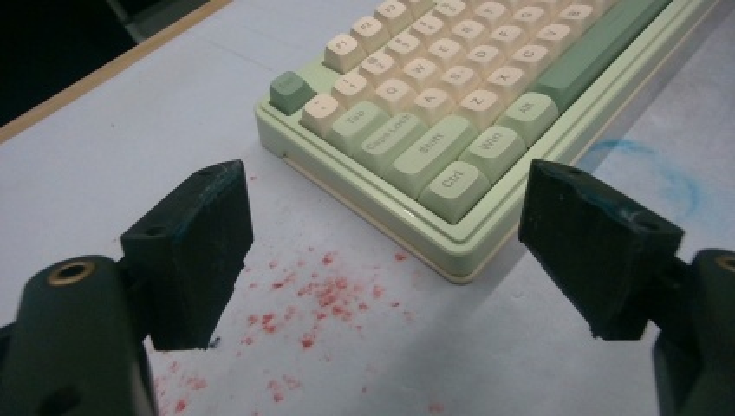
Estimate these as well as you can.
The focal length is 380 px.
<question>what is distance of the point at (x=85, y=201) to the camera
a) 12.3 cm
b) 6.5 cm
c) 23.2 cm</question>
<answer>c) 23.2 cm</answer>
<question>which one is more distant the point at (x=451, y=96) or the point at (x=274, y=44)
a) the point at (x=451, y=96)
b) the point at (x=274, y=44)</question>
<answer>b) the point at (x=274, y=44)</answer>
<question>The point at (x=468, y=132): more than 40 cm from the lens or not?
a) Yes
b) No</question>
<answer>b) No</answer>
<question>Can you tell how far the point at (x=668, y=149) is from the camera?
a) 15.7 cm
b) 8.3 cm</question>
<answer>a) 15.7 cm</answer>
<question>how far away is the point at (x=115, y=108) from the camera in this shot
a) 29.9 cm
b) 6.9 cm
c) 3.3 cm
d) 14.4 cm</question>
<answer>a) 29.9 cm</answer>
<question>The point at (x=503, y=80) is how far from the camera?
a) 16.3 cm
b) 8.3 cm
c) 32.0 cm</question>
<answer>a) 16.3 cm</answer>
